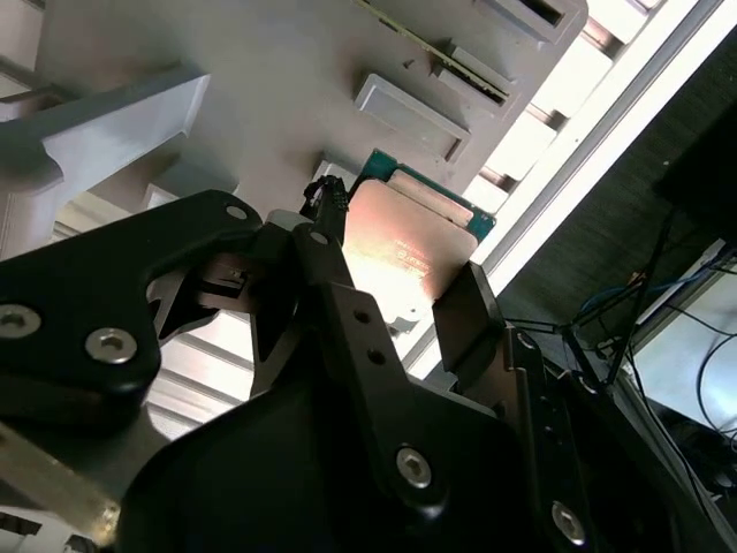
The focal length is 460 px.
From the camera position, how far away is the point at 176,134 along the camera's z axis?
0.225m

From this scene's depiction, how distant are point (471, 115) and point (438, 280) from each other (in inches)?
4.33

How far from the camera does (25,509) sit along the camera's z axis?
0.203 feet

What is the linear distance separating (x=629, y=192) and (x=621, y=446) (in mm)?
1200

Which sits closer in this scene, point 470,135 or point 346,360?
point 346,360

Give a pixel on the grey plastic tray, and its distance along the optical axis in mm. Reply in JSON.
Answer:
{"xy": [266, 92], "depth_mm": 224}

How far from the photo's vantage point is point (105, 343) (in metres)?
0.065

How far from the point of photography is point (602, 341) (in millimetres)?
1254

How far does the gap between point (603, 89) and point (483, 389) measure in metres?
0.187

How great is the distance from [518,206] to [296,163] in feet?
0.414

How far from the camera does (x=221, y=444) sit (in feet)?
0.209

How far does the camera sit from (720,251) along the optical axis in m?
0.910

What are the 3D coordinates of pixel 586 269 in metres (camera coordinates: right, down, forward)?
(0.595, -0.011, 1.231)

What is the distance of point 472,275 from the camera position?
0.480 feet

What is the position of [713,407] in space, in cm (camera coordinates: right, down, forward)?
(101.3, 39.3, 131.8)

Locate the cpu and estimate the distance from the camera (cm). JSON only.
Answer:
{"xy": [404, 242], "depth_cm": 14.8}

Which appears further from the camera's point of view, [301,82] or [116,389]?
[301,82]

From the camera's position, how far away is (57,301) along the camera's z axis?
0.220 feet

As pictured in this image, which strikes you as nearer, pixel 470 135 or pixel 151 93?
pixel 151 93
